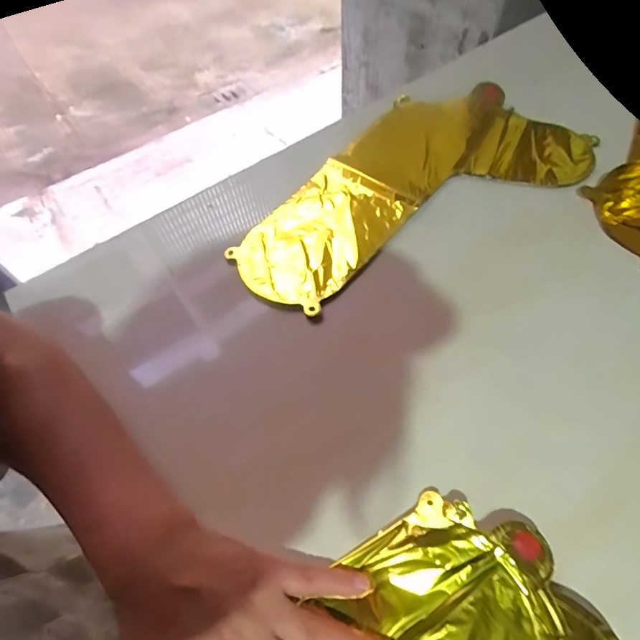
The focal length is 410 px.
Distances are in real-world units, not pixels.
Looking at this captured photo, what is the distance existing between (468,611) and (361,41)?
1.260 meters

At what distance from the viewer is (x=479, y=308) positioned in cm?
37.0

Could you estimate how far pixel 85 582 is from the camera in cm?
30.8

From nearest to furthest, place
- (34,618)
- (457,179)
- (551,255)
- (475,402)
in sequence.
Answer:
(34,618) → (475,402) → (551,255) → (457,179)

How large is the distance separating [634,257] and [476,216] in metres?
0.149

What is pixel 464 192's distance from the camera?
43.2 cm

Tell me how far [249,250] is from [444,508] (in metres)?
0.288

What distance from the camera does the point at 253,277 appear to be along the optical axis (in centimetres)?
39.3

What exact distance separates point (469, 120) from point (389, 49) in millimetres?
745

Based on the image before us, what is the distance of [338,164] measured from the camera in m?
0.459

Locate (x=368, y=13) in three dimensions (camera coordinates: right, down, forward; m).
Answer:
(0.125, -0.792, 1.048)

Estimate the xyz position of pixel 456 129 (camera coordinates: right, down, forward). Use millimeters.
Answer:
(162, -225, 480)

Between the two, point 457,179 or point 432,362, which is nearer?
point 432,362

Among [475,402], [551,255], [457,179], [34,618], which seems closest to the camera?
[34,618]

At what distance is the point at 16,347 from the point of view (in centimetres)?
27.9

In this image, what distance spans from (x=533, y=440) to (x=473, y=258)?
0.564 ft

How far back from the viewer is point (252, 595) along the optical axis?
24.6 cm

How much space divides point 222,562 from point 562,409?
0.274 m

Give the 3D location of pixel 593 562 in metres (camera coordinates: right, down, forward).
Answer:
(0.179, 0.159, 0.267)

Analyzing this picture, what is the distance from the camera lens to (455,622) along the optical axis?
0.804ft

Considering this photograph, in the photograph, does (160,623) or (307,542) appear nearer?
(160,623)

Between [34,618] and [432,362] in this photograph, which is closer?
[34,618]

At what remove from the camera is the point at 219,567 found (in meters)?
0.248
